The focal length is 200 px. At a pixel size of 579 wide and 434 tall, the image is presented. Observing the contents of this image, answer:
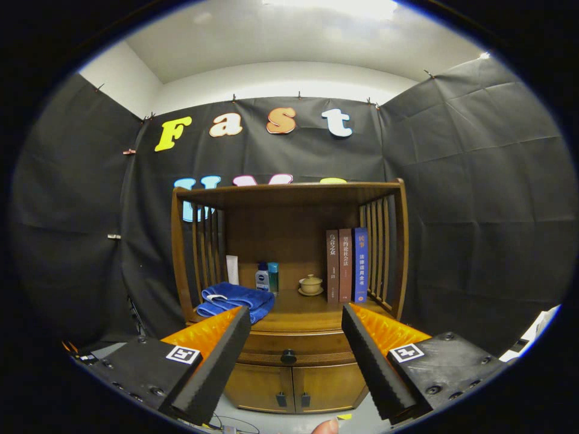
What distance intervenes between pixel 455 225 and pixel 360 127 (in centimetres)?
105.3

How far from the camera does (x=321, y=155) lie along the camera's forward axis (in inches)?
47.93

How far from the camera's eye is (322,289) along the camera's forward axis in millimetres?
648

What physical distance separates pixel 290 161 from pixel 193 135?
0.75m

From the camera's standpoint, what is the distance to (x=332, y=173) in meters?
1.19

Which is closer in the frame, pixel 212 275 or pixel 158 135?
pixel 212 275

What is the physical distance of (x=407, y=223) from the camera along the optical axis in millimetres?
391

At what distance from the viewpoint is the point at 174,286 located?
106.8 cm

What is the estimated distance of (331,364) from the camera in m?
0.34

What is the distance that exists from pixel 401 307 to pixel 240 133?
1388 millimetres

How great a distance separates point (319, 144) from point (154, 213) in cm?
120.1

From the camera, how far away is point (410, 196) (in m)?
0.99

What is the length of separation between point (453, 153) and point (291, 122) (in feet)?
3.53

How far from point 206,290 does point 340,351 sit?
1.303ft

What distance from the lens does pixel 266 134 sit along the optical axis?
1238mm

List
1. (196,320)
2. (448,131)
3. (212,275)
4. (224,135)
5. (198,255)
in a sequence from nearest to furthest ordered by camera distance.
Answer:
(196,320) → (198,255) → (212,275) → (448,131) → (224,135)

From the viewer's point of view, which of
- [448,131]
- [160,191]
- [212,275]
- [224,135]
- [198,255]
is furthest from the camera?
[224,135]

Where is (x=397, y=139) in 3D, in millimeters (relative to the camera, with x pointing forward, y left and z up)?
(1120, -736, 625)

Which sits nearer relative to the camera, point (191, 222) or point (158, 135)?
point (191, 222)

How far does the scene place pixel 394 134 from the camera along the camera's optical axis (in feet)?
3.76

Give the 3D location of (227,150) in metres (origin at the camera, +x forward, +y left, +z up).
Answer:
(1.190, 0.408, 0.504)

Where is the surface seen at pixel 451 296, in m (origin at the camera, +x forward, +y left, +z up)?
(0.623, -0.765, -0.423)

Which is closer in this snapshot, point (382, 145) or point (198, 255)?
point (198, 255)
